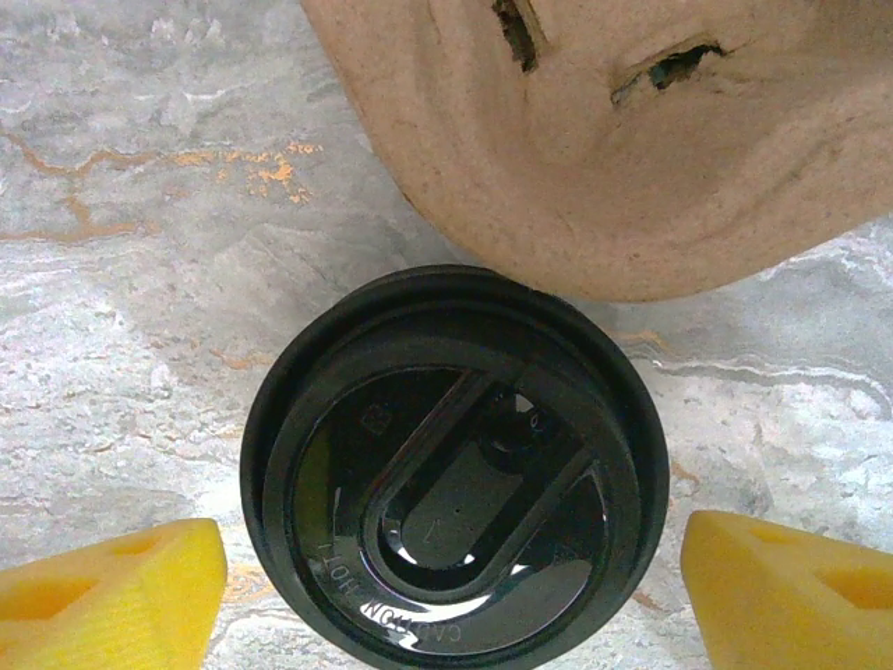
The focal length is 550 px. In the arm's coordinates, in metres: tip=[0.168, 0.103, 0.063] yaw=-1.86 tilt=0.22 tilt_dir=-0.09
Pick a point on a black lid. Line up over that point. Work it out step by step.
Black lid: pixel (454, 468)
Spot straight below the gripper: (456, 511)
Offset right in the picture ≈ 0.000 m
Offset up in the picture ≈ 0.009 m
Picture right, in the arm's axes = (cos(yaw), sin(yaw)) = (cos(-1.86), sin(-1.86)) = (-0.285, -0.958)
Picture up, in the arm's axes = (-sin(yaw), cos(yaw)) = (0.958, -0.285)
Move = offset right × picture right + offset up × picture up = 0.000 × (-0.285, -0.958) + 0.009 × (0.958, -0.285) = (0.009, -0.003) m
Goal = tip + move = (0.168, 0.103) + (0.009, -0.003) = (0.177, 0.100) m
Length of the move = √(0.009² + (-0.003)²) = 0.009 m
Lined up already (within 0.02 m)? 0.009 < 0.02, so yes
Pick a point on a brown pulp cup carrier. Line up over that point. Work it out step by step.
Brown pulp cup carrier: pixel (613, 124)
Spot straight below the gripper: (456, 511)
Offset right in the picture ≈ 0.031 m
Offset up in the picture ≈ 0.072 m
Picture right, in the arm's axes = (cos(yaw), sin(yaw)) = (cos(-1.86), sin(-1.86)) = (-0.285, -0.958)
Picture up, in the arm's axes = (-sin(yaw), cos(yaw)) = (0.958, -0.285)
Move = offset right × picture right + offset up × picture up = 0.031 × (-0.285, -0.958) + 0.072 × (0.958, -0.285) = (0.060, -0.050) m
Goal = tip + move = (0.168, 0.103) + (0.060, -0.050) = (0.228, 0.053) m
Length of the move = √(0.060² + (-0.050)²) = 0.078 m
Lined up already (within 0.02 m)? 0.078 ≥ 0.02, so no
